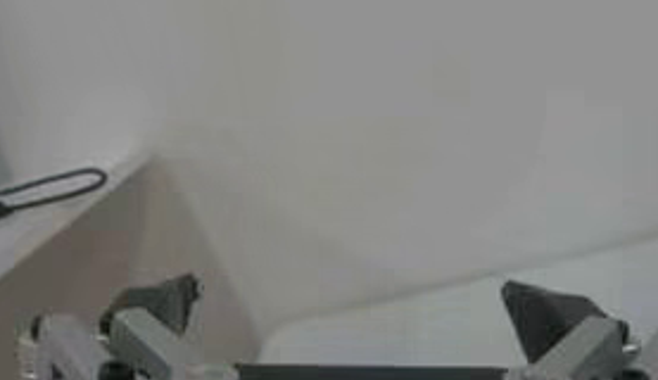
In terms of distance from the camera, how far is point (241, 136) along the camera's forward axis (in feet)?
2.476

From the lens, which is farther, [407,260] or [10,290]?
[10,290]

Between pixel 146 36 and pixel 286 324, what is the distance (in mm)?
314

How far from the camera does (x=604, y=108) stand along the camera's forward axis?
69.5cm

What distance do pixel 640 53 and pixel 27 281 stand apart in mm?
646

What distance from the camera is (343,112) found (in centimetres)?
73.3

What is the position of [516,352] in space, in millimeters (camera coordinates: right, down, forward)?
(142, 121, 610)

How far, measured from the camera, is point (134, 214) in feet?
2.605

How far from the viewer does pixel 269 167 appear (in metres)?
0.759

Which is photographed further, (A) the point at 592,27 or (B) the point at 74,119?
(B) the point at 74,119

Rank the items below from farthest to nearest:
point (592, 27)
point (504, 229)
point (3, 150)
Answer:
point (3, 150) > point (504, 229) > point (592, 27)

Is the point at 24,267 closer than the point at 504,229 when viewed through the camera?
No

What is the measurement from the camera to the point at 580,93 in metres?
0.695

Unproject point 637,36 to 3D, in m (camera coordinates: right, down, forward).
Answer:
(0.270, -0.134, 0.673)

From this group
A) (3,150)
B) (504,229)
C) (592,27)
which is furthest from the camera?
(3,150)

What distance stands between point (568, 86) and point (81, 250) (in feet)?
1.665

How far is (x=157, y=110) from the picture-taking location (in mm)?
761

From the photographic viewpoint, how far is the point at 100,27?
2.452ft

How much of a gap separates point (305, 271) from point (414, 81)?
21.6 cm

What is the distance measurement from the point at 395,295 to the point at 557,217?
0.557 feet

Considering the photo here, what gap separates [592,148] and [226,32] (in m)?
0.353

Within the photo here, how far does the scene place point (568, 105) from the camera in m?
0.699

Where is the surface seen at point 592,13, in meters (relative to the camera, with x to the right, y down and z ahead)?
(0.232, -0.155, 0.674)
